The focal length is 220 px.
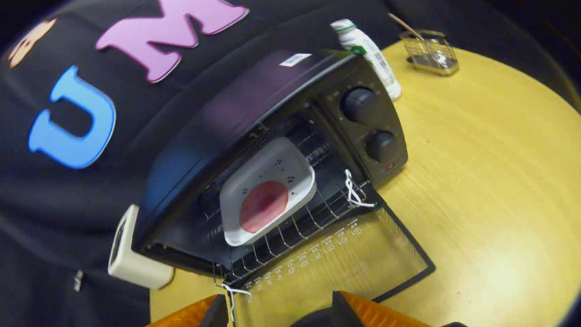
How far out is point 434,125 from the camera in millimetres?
301

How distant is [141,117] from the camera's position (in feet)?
1.771

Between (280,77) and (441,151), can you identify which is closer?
(280,77)

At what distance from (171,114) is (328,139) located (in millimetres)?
540

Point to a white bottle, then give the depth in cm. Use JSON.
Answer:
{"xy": [376, 58], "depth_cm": 31.9}

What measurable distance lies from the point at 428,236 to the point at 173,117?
66.6cm

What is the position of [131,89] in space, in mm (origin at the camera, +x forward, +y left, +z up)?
(487, 432, 269)

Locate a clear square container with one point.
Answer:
[430, 52]

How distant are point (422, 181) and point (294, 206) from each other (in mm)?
173

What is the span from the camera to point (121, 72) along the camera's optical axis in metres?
0.446

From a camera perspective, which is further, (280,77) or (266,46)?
(266,46)

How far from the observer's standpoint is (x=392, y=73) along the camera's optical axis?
1.140ft

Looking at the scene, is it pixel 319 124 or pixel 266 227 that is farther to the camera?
pixel 266 227

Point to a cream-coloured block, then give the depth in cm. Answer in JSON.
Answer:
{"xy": [129, 255], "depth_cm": 35.8}

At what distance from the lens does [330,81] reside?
0.563 feet

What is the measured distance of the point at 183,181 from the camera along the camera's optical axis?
0.639ft

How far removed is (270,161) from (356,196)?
0.147m

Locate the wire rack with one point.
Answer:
(301, 224)

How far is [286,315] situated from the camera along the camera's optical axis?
239 mm

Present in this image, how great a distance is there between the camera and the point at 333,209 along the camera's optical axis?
0.257 metres

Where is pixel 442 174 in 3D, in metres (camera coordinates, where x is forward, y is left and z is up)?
(0.248, -0.199, -0.005)
